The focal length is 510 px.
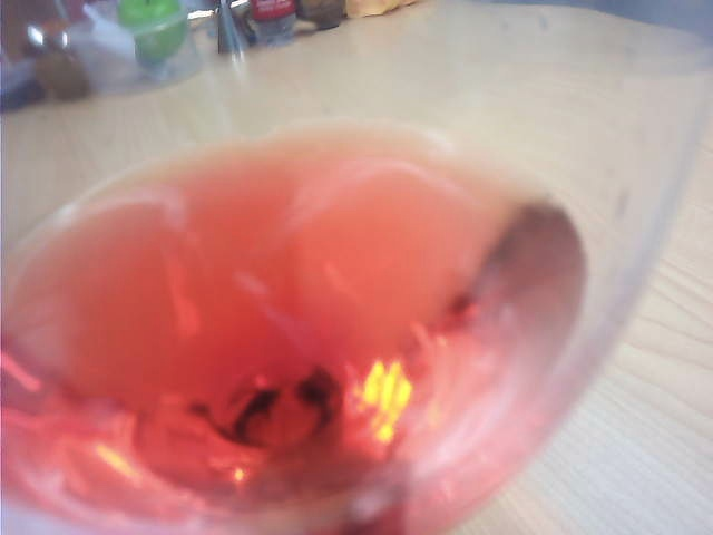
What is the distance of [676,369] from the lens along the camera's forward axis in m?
0.208

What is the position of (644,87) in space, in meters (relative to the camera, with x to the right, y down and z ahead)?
(0.249, -0.158, 0.451)

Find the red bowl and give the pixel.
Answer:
(291, 336)

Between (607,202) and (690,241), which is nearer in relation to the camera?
(690,241)

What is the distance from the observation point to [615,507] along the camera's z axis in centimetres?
16.7

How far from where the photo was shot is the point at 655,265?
10.28 inches

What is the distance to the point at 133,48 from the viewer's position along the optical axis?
2.327 feet

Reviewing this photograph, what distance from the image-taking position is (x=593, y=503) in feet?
0.556

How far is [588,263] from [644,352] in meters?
0.063

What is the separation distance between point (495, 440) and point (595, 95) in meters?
0.381

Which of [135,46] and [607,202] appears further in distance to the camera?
[135,46]

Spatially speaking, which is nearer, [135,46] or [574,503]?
[574,503]

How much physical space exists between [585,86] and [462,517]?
1.430 ft

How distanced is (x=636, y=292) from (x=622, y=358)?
0.047 metres

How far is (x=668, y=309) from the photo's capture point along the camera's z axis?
23.5 cm

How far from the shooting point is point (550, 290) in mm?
255

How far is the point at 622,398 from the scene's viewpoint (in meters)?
0.200

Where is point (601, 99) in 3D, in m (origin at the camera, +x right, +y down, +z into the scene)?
(0.210, -0.146, 0.449)
